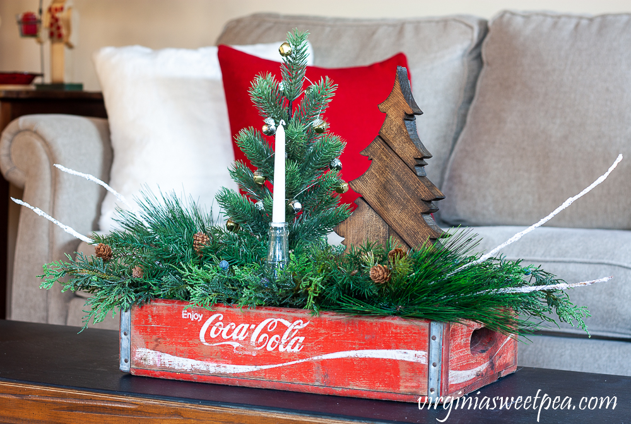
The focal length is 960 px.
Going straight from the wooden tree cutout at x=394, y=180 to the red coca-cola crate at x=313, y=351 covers 0.26 metres.
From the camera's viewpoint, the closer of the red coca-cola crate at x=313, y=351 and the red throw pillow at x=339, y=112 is the red coca-cola crate.
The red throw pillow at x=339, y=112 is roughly 0.37 metres across.
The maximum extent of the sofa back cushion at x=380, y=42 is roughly 0.64 metres.
